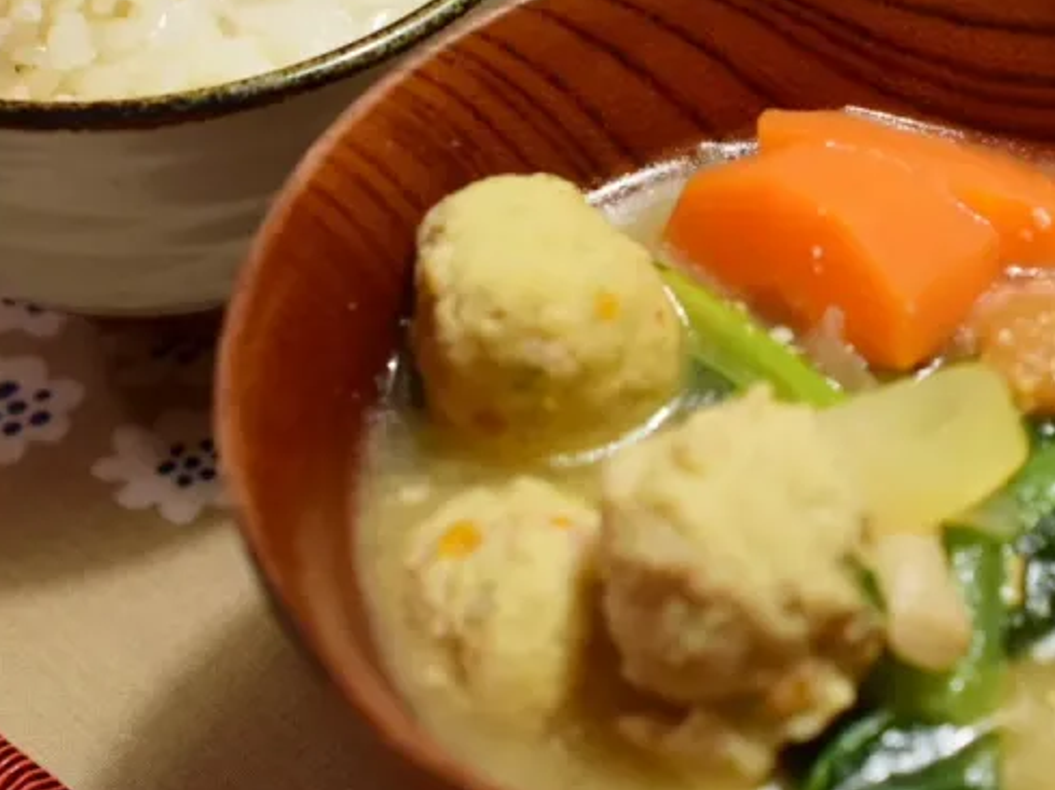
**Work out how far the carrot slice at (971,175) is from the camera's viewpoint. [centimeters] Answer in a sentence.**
The image puts the carrot slice at (971,175) at a depth of 31.3 centimeters.

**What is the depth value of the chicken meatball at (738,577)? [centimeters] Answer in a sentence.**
The distance from the camera to the chicken meatball at (738,577) is 25.9 centimeters.

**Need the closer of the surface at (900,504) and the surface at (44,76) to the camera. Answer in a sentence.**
For the surface at (900,504) versus the surface at (44,76), closer to the camera is the surface at (900,504).

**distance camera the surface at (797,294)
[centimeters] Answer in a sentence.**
From the lens, the surface at (797,294) is about 30.6 centimeters away.

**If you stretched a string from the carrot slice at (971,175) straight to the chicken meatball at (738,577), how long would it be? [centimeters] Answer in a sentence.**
In the real scene, the carrot slice at (971,175) and the chicken meatball at (738,577) are separated by 6.8 centimeters, point to point.

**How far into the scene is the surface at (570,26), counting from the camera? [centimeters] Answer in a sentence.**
Seen from the camera, the surface at (570,26) lies at a depth of 31.1 centimeters.

